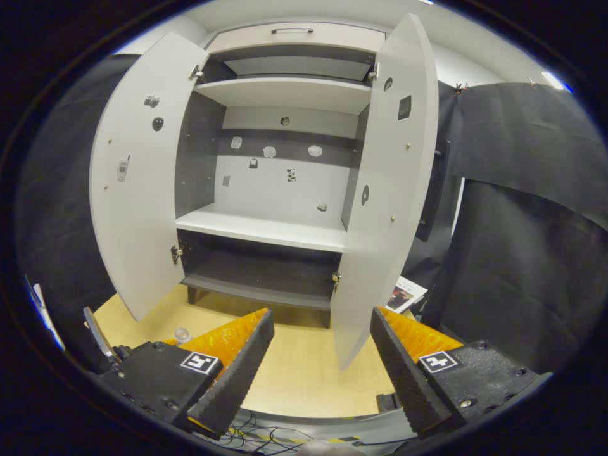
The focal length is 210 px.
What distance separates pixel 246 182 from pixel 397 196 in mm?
587

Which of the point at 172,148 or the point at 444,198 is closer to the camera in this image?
the point at 172,148

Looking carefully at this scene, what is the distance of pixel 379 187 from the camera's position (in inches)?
11.55

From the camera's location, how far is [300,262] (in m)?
0.746

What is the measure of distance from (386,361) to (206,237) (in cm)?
71.6

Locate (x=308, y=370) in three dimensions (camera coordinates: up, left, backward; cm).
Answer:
(-42.2, -0.4, -41.0)

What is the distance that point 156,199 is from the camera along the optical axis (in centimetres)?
38.6

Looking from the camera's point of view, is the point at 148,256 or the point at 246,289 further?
the point at 246,289

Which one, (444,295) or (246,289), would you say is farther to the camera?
(444,295)

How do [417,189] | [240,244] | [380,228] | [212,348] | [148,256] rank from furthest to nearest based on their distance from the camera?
1. [240,244]
2. [148,256]
3. [380,228]
4. [417,189]
5. [212,348]

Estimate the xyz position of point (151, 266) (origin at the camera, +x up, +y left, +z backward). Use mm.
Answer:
(-104, 378, -385)

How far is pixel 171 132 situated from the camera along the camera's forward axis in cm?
36.6

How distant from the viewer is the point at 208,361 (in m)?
0.065

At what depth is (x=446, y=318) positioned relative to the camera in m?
0.753

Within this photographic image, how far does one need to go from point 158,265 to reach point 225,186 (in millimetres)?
408

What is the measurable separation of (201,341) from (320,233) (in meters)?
0.485

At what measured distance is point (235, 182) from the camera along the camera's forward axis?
0.694m

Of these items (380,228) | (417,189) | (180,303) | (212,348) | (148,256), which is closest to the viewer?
(212,348)

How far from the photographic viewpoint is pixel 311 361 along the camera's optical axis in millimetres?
446

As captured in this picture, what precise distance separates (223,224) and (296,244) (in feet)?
0.718

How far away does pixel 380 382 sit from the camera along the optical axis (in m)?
0.353

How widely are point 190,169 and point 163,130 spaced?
0.615 feet

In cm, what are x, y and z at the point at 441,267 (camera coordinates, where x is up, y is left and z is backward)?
(-25.4, -78.3, -94.8)
